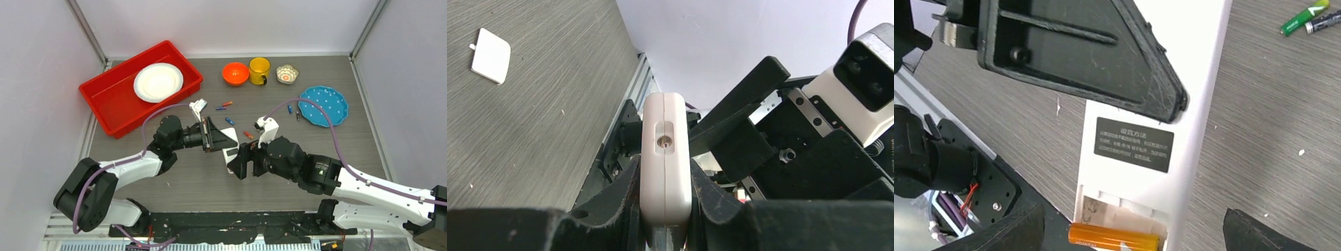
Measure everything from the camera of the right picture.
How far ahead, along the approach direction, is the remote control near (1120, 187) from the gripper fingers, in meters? 0.010 meters
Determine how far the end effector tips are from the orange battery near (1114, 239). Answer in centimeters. 1.5 centimeters
